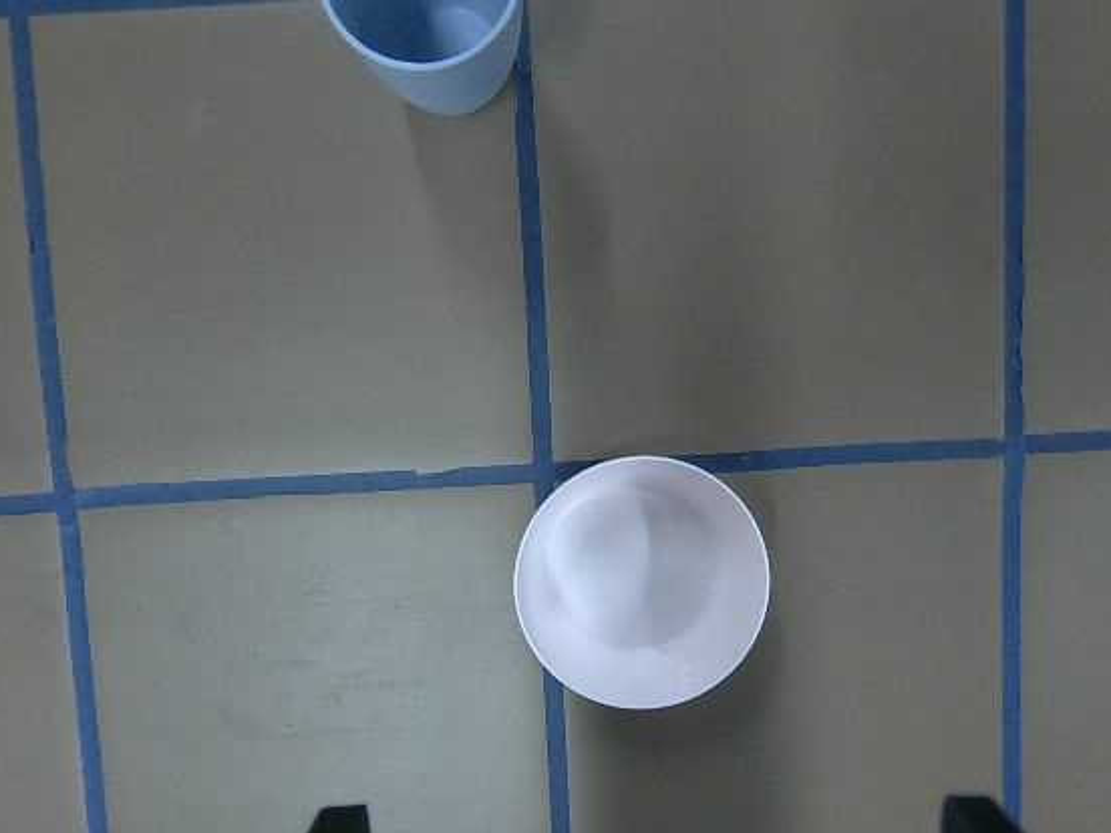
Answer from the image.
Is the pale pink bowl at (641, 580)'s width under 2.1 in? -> no
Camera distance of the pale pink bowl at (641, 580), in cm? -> 48.3
